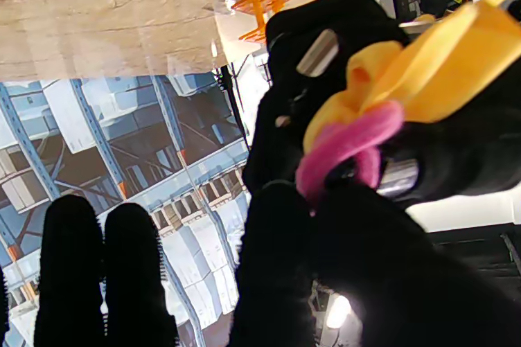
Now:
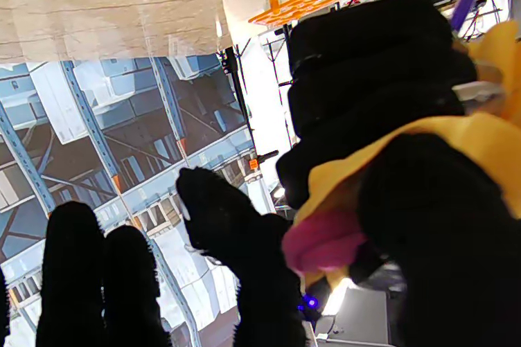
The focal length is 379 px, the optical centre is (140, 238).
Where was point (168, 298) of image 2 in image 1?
[172, 296]
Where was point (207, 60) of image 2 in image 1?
[204, 78]
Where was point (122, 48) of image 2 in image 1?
[125, 66]
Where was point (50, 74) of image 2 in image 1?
[61, 90]
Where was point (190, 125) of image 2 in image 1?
[189, 137]
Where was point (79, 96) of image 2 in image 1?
[87, 110]
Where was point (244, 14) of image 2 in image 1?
[235, 34]
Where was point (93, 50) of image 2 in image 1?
[99, 69]
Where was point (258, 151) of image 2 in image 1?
hidden
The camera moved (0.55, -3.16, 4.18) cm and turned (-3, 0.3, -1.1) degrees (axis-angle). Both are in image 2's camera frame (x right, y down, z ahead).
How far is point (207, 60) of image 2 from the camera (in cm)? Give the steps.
In image 1: (204, 78)
Lens distortion: small
Without the rotation = (204, 78) rotated by (3, -0.3, 1.1) degrees = (207, 56)
Parallax in y = 56 − 60 = -4 px, too small to triangulate
Depth by eye ≈ 90.7 cm
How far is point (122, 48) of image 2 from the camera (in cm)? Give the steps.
In image 1: (125, 66)
Lens distortion: small
Without the rotation = (125, 66) rotated by (3, -0.3, 1.1) degrees = (126, 41)
Parallax in y = 41 − 48 = -7 px, too small to triangulate
Depth by eye ≈ 59.5 cm
